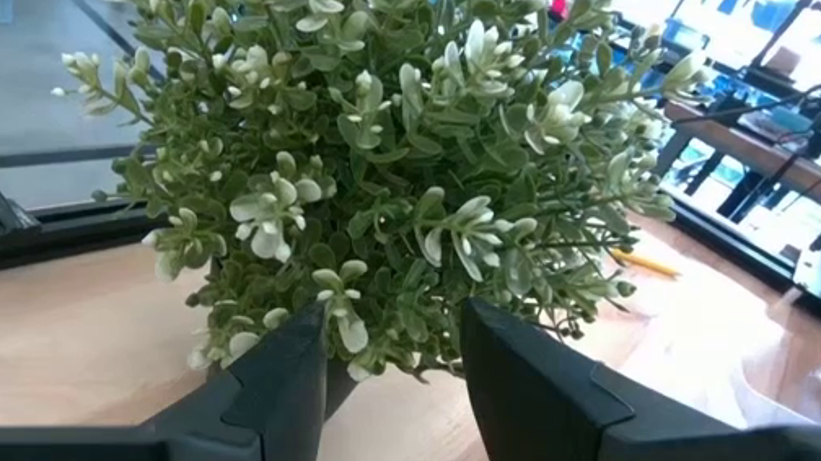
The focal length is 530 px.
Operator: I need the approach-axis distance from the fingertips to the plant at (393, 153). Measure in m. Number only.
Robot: 0.033
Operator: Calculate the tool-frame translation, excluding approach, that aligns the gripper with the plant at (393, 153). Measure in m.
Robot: 0.002 to the right / 0.029 up
